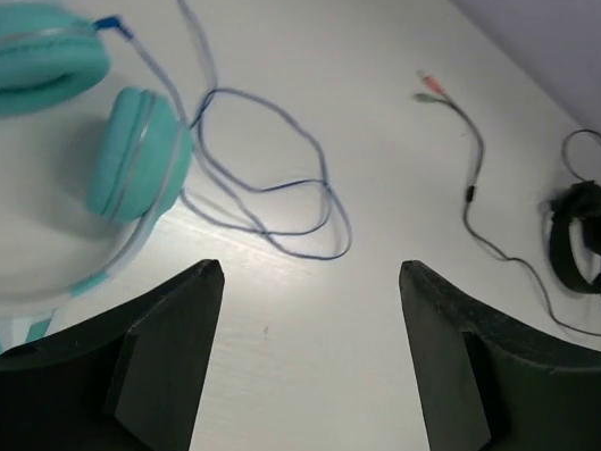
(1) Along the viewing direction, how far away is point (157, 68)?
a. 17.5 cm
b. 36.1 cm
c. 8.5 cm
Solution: b. 36.1 cm
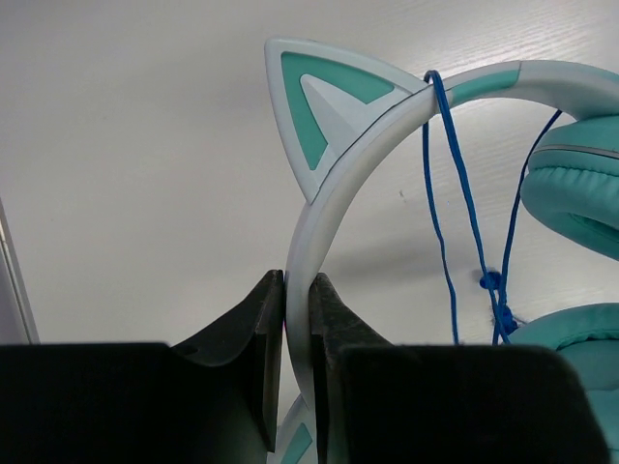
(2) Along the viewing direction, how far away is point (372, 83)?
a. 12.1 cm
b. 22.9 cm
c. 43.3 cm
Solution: a. 12.1 cm
